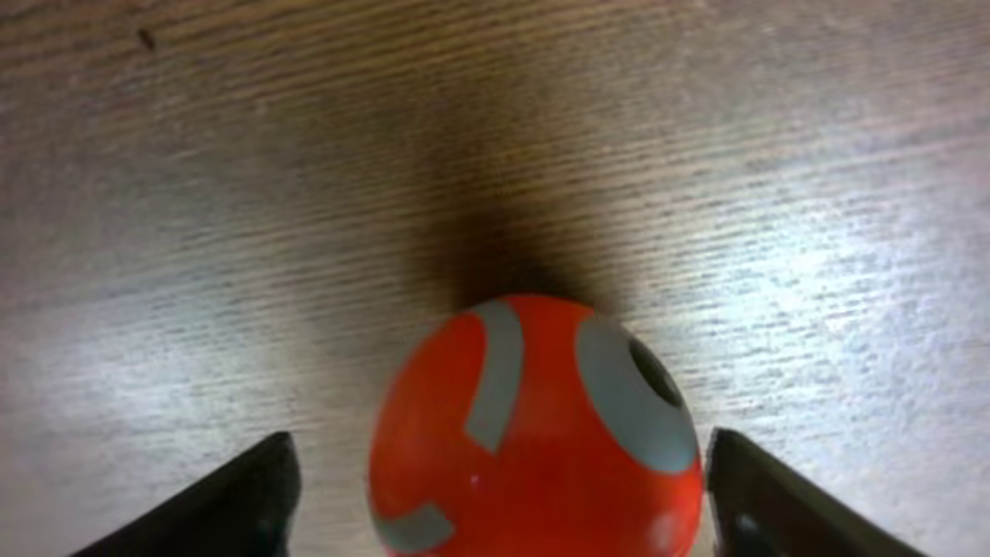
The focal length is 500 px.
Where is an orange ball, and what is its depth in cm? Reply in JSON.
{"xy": [537, 458], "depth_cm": 6.4}
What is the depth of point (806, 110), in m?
0.093
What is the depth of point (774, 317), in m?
0.113
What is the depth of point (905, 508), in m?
0.141
